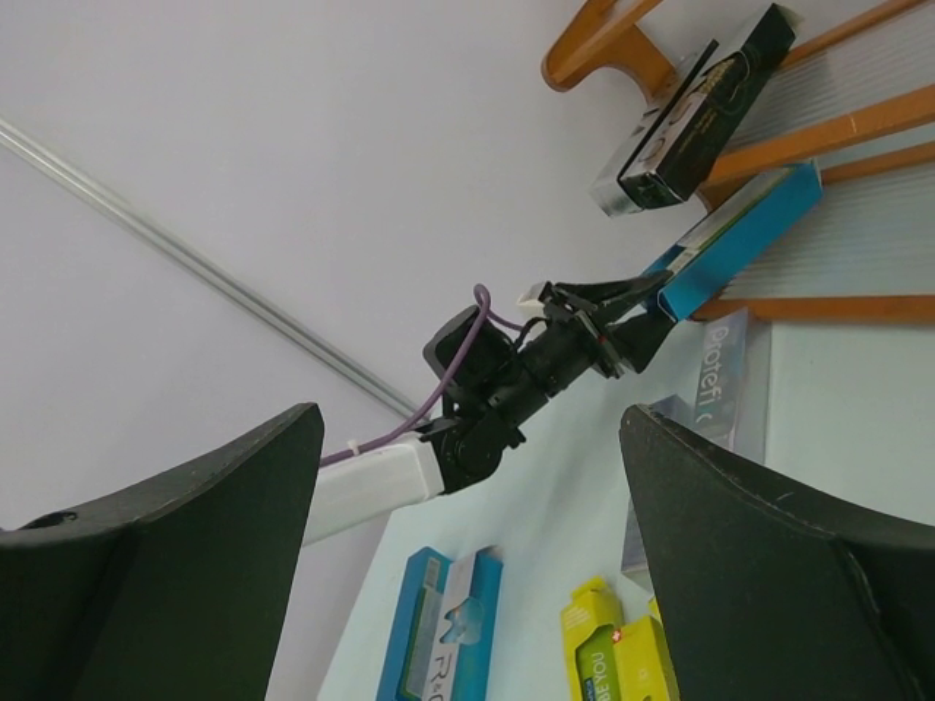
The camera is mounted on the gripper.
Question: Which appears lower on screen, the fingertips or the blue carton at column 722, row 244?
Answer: The fingertips

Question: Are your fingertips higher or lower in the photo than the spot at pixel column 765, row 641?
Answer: Higher

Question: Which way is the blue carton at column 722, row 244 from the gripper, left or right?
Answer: Right

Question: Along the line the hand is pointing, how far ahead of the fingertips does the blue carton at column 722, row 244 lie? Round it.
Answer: ~32 cm

